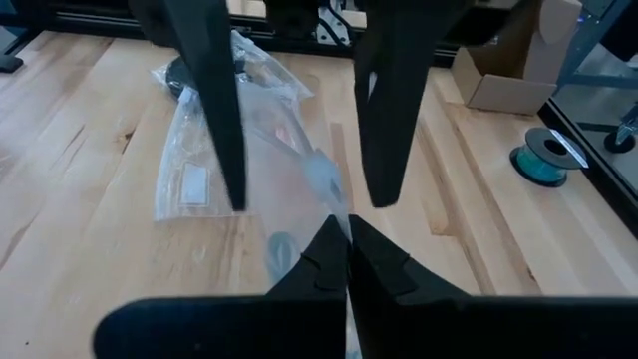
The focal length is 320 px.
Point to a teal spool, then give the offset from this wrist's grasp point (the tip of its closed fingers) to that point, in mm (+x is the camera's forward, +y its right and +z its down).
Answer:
[538, 162], offset (258, 242, -37)

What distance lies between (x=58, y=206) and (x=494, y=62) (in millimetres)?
584

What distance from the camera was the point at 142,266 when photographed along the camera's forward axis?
0.839 ft

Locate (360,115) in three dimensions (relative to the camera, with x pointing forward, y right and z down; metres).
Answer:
(0.114, 0.015, -0.022)

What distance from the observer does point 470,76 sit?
45.9cm

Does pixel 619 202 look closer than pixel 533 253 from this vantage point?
No

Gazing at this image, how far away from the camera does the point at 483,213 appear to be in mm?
336

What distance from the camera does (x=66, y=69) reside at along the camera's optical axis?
0.407 meters

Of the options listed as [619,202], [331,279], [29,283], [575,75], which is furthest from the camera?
[575,75]

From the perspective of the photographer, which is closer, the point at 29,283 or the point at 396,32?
the point at 396,32

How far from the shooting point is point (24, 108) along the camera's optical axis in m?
0.354

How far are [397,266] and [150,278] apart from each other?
240 mm

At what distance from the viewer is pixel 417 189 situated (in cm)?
34.6

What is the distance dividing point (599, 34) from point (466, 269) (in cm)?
147.8

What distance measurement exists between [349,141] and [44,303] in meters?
0.310

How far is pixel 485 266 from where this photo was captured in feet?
0.966

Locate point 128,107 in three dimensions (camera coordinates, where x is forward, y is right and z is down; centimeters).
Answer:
(37.5, -22.2, -8.3)

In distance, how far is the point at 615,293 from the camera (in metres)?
0.293
